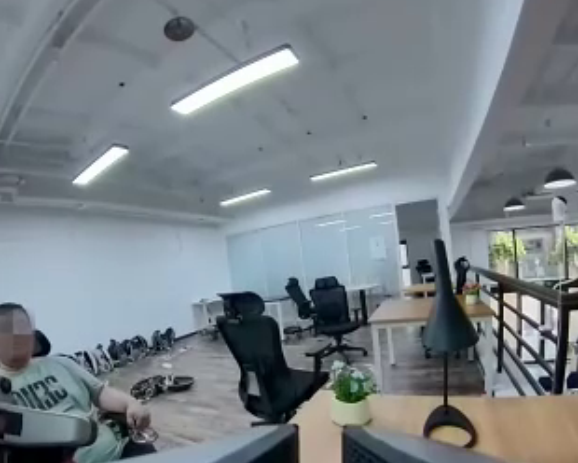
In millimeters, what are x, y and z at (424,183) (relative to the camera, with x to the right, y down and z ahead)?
(2616, -1010, 5210)

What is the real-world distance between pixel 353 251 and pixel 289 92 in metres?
3.267

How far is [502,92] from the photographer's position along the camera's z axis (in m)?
1.354

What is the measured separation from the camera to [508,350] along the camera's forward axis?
5.534 ft

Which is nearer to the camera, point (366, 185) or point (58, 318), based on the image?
point (58, 318)

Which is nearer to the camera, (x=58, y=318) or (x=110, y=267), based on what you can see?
(x=58, y=318)

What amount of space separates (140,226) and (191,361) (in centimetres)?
296.1

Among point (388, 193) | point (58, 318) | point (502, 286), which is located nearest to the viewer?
point (502, 286)

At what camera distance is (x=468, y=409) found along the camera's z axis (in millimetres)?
625

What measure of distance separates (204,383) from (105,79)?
375.7cm

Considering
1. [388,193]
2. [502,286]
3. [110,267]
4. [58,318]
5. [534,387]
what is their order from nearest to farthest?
[534,387], [502,286], [58,318], [110,267], [388,193]

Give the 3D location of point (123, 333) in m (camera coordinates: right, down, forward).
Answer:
(-3.032, 1.709, 4.520)

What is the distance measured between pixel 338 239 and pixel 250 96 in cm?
327.1

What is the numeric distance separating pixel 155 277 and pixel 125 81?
144.71 inches

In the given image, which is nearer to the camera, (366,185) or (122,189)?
(122,189)

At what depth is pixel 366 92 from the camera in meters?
3.948

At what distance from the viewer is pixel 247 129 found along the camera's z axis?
4.717 m

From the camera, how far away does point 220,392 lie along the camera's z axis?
107.48 inches

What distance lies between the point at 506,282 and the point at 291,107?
3.707 metres

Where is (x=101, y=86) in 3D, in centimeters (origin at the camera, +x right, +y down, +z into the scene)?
(-219.3, -177.1, 297.2)

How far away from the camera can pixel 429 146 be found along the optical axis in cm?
497.9

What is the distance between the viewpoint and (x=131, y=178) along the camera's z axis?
16.893ft

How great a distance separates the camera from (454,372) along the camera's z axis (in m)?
2.247
